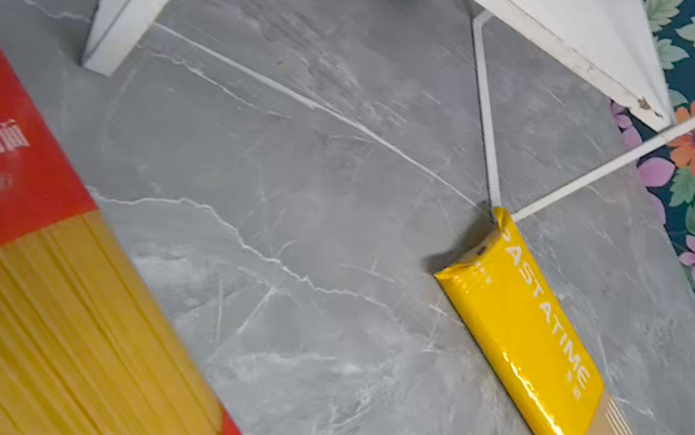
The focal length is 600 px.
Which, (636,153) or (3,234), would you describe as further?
(636,153)

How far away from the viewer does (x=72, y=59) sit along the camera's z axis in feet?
1.065

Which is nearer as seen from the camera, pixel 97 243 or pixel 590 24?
pixel 97 243

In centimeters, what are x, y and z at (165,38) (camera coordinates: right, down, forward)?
(-9.2, -9.3, 35.7)

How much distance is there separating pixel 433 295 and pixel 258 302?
12.1 cm

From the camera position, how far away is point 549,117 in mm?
578

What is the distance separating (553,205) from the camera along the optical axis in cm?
52.5

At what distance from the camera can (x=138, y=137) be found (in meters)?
0.329

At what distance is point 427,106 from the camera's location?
46.7 centimetres

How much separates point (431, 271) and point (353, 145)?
0.310ft

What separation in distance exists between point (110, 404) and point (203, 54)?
18.5 centimetres

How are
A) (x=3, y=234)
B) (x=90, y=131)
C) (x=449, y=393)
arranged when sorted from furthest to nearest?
(x=449, y=393)
(x=90, y=131)
(x=3, y=234)

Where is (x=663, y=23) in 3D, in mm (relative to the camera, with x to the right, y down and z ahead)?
(397, -230, 673)

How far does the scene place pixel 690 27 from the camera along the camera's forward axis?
64.7 centimetres

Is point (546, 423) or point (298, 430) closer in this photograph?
point (298, 430)

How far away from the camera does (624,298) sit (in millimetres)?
542

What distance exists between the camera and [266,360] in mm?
326

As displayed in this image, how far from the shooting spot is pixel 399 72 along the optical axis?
1.521ft

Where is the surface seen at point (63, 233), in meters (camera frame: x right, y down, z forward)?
(-0.101, 0.003, 0.269)

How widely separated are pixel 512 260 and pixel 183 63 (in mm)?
239

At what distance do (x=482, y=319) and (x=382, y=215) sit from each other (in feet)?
0.304

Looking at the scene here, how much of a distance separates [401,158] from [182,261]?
168mm

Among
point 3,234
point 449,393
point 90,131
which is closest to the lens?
point 3,234
